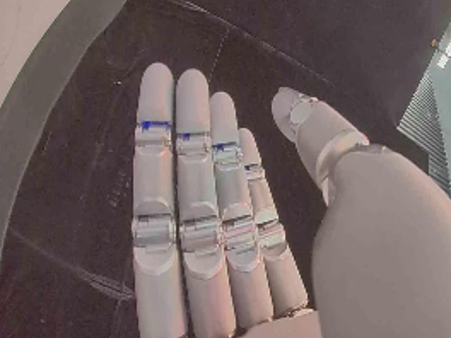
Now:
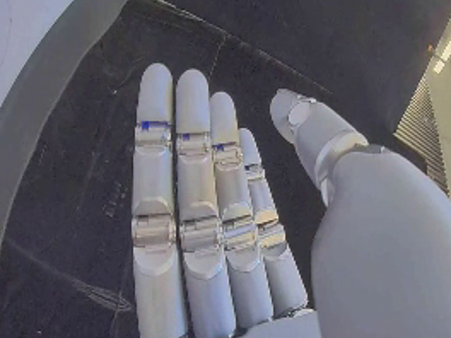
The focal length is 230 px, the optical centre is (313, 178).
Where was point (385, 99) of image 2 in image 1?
[388, 93]
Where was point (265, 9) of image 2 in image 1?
[269, 1]
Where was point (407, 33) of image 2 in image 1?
[411, 27]
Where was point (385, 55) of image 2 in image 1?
[388, 49]
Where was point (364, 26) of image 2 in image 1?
[368, 19]
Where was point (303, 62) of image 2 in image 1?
[306, 54]
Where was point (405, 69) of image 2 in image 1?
[409, 63]
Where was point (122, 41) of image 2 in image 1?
[126, 33]
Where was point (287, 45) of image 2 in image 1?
[291, 37]
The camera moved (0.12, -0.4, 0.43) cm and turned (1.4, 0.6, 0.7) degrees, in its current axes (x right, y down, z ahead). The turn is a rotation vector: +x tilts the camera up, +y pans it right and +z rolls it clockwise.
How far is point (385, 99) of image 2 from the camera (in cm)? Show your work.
Match in image 1: (388, 93)
Lens distortion: too large to triangulate
Estimated depth ≈ 109.7 cm
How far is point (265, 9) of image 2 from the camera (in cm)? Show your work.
Match in image 1: (269, 1)
Lens distortion: too large to triangulate
Estimated depth ≈ 80.6 cm
